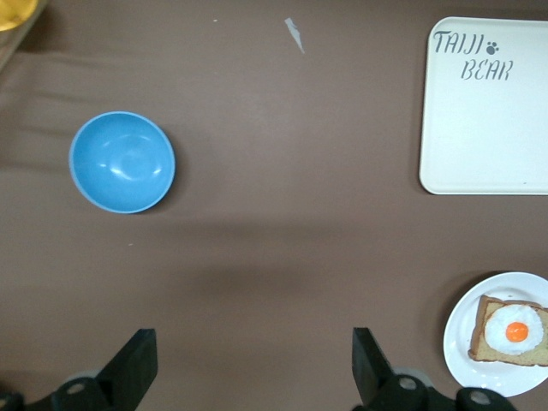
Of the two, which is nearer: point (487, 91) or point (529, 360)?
point (487, 91)

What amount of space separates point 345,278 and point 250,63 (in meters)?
0.362

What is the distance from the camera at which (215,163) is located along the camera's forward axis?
49.6cm

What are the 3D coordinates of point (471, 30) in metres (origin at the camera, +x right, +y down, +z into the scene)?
(0.294, -0.271, 0.497)

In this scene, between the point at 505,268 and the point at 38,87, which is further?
the point at 505,268

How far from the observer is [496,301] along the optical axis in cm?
54.2

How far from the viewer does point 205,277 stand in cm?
51.9

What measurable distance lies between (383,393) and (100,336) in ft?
1.771

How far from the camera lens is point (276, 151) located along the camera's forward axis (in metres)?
0.501

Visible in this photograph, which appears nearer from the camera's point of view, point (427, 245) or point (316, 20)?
point (316, 20)

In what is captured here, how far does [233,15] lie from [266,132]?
0.557 feet

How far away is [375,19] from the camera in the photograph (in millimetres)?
487

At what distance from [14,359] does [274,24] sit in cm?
64.3

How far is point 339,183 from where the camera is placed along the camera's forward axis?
1.693ft

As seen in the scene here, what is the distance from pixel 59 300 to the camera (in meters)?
0.505

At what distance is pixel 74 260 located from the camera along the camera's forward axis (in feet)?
1.636

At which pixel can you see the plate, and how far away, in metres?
[458,343], 0.562 metres

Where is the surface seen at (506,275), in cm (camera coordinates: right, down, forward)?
(36.9, 10.6, 52.9)
